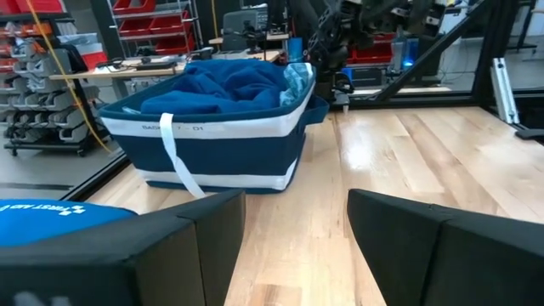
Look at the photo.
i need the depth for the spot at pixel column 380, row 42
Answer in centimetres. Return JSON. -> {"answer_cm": 311.2}
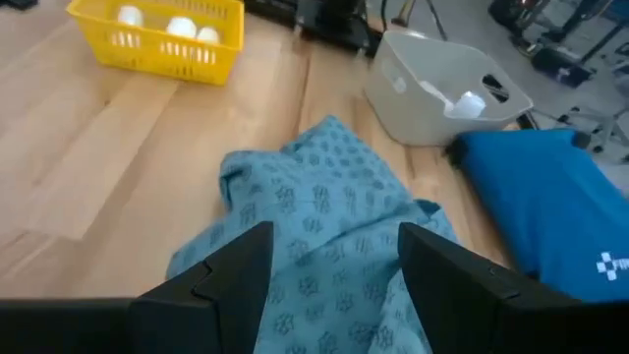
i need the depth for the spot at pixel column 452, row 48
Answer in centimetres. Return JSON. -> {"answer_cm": 47.9}
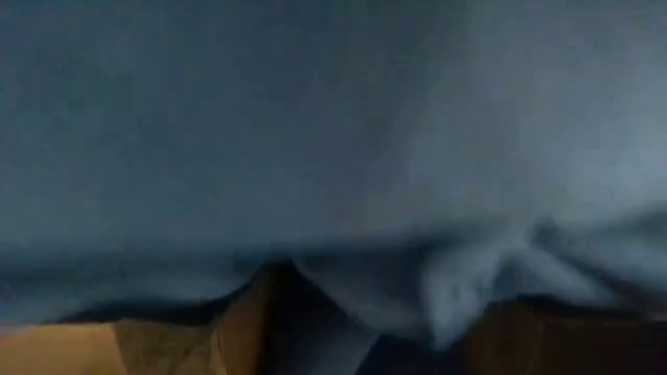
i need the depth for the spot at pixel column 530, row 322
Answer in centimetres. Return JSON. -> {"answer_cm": 6.2}
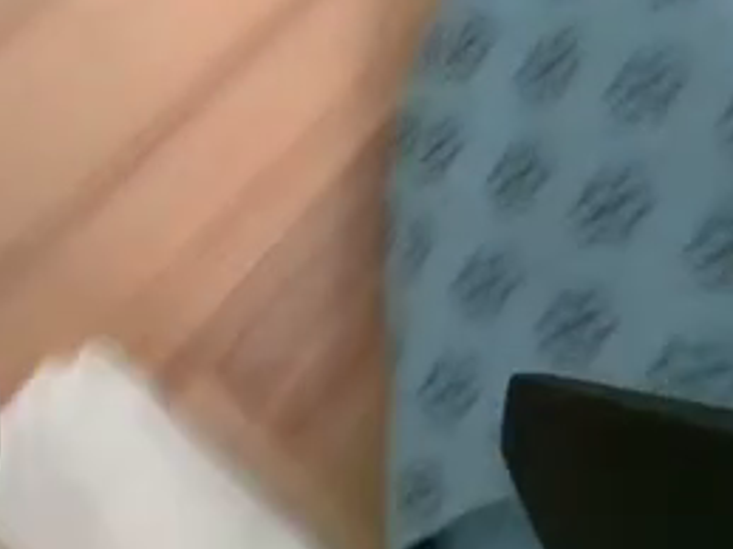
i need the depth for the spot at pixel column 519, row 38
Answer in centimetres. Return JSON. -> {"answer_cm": 13.3}
